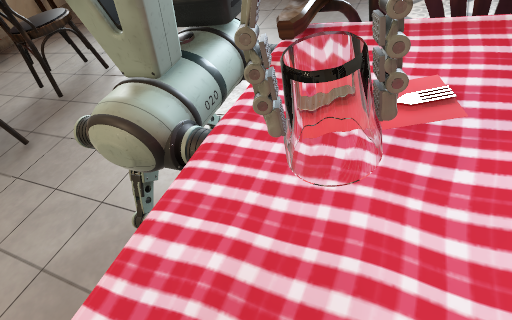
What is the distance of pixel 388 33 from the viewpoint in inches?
8.16

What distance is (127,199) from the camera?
1456mm

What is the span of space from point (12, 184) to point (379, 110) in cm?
203.8

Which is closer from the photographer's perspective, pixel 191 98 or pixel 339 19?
pixel 191 98

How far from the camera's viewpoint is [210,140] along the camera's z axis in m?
0.411

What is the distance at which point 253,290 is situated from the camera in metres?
0.265

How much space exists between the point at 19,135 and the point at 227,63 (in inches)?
66.36

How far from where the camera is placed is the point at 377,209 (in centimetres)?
29.2

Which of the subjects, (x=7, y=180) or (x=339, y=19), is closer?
(x=7, y=180)

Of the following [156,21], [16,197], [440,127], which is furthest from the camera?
[16,197]

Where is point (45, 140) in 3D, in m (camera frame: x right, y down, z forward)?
(-1.259, -0.117, 2.003)

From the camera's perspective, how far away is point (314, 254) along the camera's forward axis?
27.5 cm

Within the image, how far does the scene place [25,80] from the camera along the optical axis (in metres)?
2.828

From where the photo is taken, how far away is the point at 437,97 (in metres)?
0.375

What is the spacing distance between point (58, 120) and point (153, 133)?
1.798m

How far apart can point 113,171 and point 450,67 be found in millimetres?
1538

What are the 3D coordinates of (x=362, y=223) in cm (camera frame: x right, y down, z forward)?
(9.1, 5.4, 28.5)

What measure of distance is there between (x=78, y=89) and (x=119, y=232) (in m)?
1.556

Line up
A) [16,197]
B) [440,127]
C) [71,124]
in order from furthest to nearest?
1. [71,124]
2. [16,197]
3. [440,127]

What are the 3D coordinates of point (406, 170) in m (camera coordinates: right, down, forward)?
(0.141, 0.010, 0.315)

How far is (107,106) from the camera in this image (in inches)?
28.98

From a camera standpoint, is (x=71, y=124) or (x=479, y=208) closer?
(x=479, y=208)

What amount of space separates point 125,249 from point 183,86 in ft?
1.725
